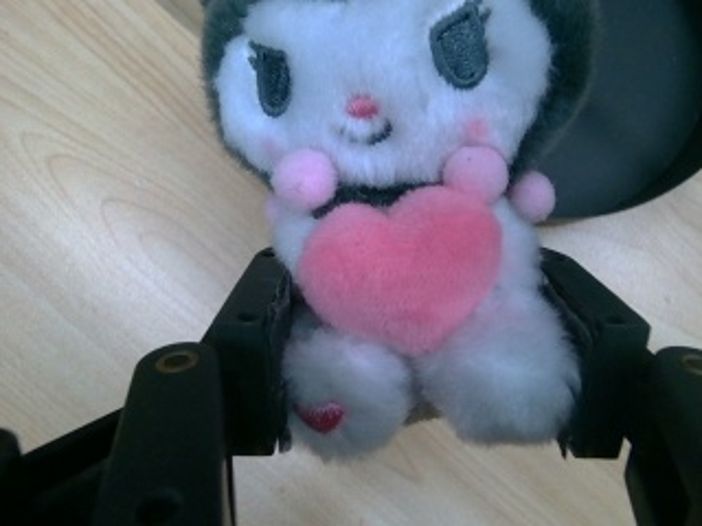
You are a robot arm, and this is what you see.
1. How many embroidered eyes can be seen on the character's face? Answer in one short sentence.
There are two embroidered eyes on the face.
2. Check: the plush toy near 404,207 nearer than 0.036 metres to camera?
no
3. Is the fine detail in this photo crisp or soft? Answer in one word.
Soft
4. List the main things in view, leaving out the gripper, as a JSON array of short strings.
["plush toy", "black rounded object", "light wood-grain surface"]
